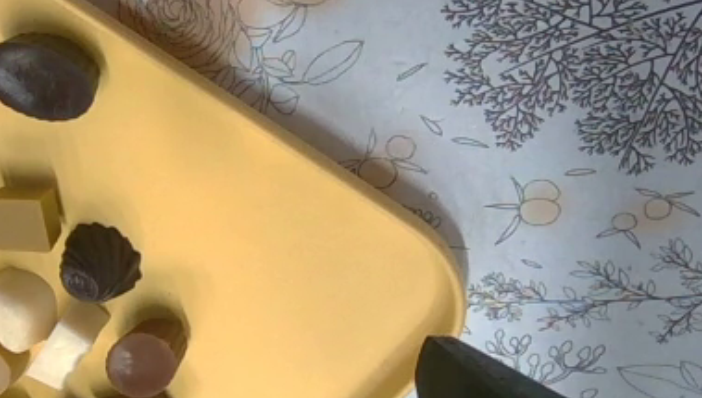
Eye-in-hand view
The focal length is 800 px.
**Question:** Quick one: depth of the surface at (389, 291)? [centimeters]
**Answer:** 26.5 cm

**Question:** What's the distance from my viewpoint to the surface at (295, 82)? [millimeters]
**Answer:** 241 mm

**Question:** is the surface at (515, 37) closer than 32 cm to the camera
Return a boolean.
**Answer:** true

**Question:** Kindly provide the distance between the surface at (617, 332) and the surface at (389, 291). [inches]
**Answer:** 2.7 in

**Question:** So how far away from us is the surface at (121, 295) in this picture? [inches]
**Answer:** 10.9 in

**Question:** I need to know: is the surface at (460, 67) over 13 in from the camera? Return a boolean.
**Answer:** false

